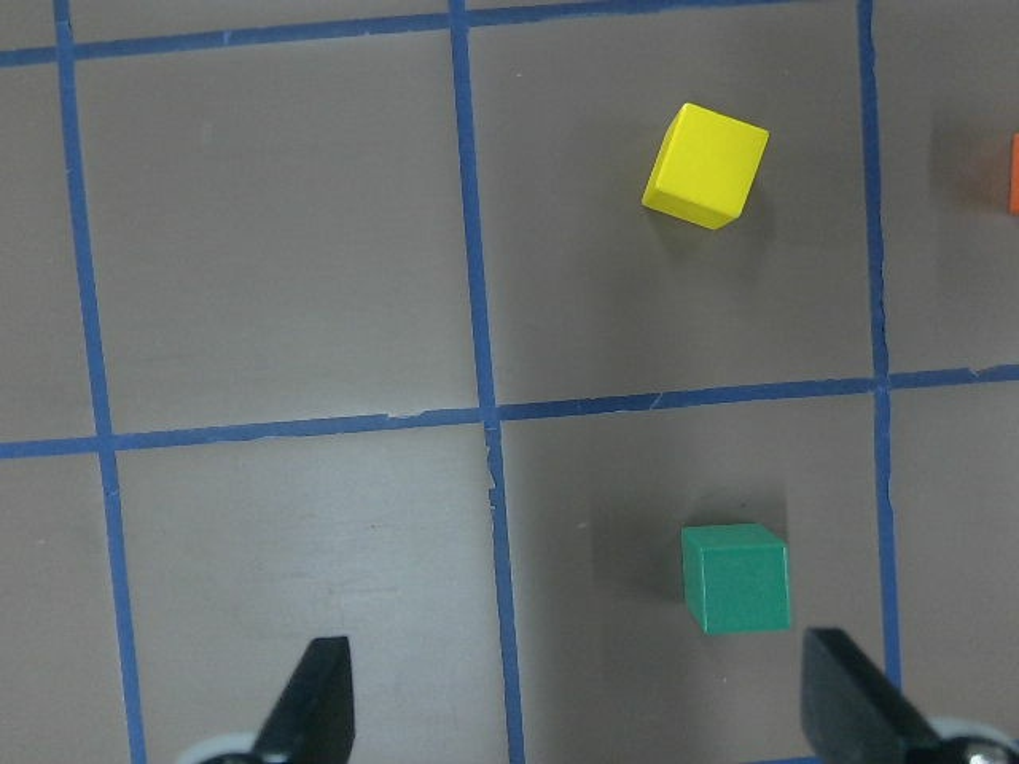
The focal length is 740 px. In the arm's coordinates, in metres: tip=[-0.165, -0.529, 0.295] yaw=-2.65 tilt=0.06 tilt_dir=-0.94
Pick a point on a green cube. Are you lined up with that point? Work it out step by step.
Green cube: at (734, 564)
Spot straight below the gripper: (538, 455)
Gap right in the picture ≈ 0.108 m
Gap up in the picture ≈ -0.055 m
Picture right, in the arm's axes = (cos(yaw), sin(yaw)) = (cos(-2.65), sin(-2.65)) = (-0.882, -0.472)
Picture up, in the arm's axes = (-sin(yaw), cos(yaw)) = (0.472, -0.882)
Move = gap right × picture right + gap up × picture up = 0.108 × (-0.882, -0.472) + (-0.055) × (0.472, -0.882) = (-0.121, -0.002) m
Target = tip + move = (-0.165, -0.529) + (-0.121, -0.002) = (-0.286, -0.531) m
Distance to move = √((-0.121)² + (-0.002)²) = 0.121 m
Lined up (within 0.02 m)? 0.121 ≥ 0.02, so no
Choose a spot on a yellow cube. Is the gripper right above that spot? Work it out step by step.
Yellow cube: at (709, 158)
Spot straight below the gripper: (538, 455)
Gap right in the picture ≈ 0.093 m
Gap up in the picture ≈ 0.167 m
Picture right, in the arm's axes = (cos(yaw), sin(yaw)) = (cos(-2.65), sin(-2.65)) = (-0.882, -0.472)
Picture up, in the arm's axes = (-sin(yaw), cos(yaw)) = (0.472, -0.882)
Move = gap right × picture right + gap up × picture up = 0.093 × (-0.882, -0.472) + 0.167 × (0.472, -0.882) = (-0.003, -0.191) m
Target = tip + move = (-0.165, -0.529) + (-0.003, -0.191) = (-0.168, -0.720) m
Distance to move = √((-0.003)² + (-0.191)²) = 0.191 m
Lined up (within 0.02 m)? 0.191 ≥ 0.02, so no
